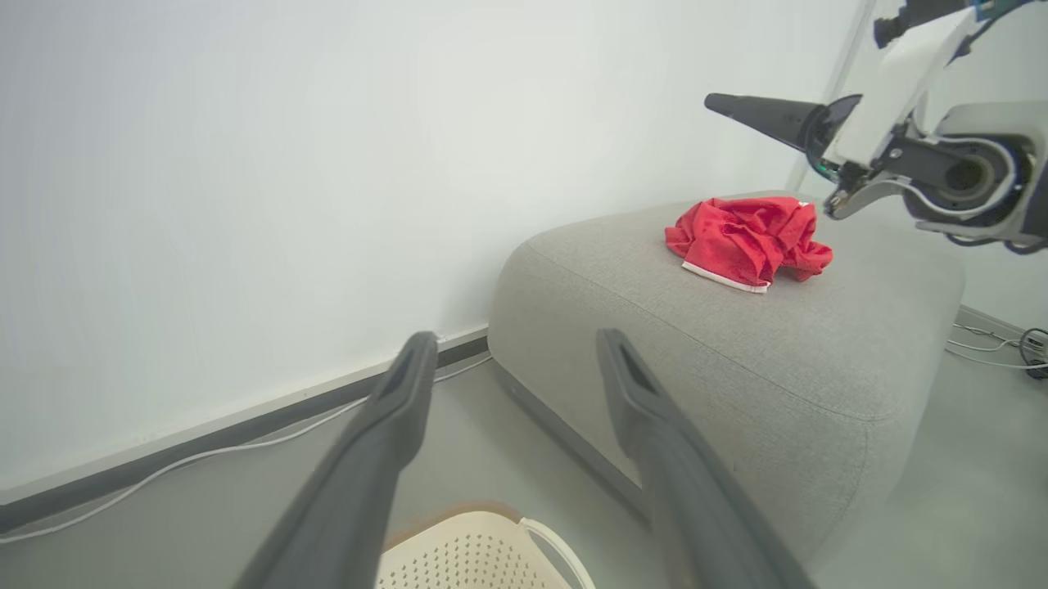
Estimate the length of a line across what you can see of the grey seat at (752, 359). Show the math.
Real size ≈ 56.0 cm
Endpoints: (501, 271), (921, 419)
Size in the image = √((921 − 501)² + (419 − 271)²) = 445 px
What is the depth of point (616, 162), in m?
0.913
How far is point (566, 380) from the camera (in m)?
0.587
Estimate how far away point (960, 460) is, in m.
0.765
